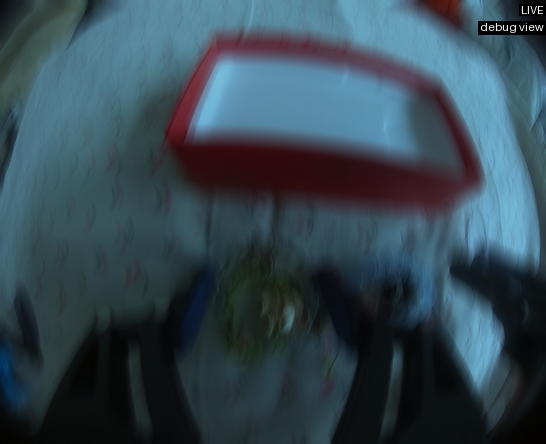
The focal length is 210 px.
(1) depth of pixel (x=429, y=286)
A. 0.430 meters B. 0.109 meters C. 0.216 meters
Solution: B
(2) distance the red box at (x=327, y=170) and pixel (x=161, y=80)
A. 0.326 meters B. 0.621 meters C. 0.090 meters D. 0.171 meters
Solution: D
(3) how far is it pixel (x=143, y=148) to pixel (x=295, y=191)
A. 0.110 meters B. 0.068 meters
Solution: A
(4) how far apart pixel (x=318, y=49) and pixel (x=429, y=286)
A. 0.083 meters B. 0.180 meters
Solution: B
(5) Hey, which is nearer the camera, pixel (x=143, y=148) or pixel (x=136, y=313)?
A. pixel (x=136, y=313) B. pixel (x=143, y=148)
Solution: A
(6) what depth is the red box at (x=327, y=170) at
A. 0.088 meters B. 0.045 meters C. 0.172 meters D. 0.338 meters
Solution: A
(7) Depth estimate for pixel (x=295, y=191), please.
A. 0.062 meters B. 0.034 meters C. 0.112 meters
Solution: C
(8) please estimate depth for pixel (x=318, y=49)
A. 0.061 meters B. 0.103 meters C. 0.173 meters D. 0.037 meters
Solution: B
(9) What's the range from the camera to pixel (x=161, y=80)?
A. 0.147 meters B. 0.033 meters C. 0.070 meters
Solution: A
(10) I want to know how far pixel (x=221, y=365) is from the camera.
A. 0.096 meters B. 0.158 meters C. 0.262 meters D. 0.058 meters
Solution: A
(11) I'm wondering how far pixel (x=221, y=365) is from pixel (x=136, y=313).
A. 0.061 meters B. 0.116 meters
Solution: A
